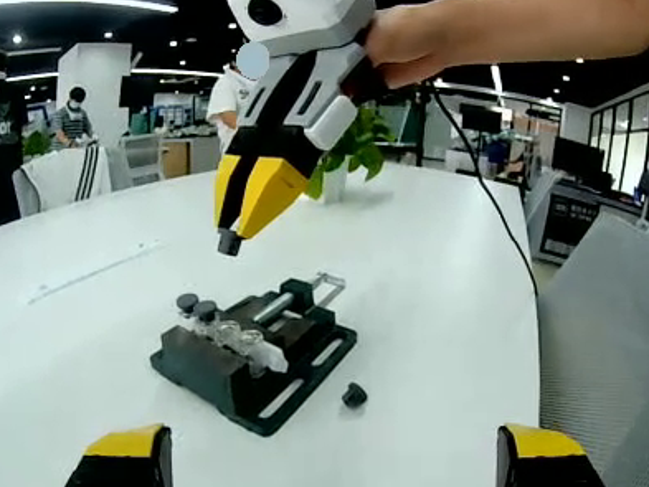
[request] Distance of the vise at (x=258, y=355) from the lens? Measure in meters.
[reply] 0.241 meters.
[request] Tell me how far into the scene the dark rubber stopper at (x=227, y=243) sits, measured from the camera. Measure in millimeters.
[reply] 203 millimeters.
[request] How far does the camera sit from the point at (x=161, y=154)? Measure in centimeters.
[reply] 298.5 centimeters.
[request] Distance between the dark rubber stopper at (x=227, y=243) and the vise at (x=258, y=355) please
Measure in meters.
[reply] 0.091 meters.
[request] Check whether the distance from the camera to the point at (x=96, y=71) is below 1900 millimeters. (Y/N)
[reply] N.
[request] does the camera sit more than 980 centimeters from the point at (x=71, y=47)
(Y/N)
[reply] N.
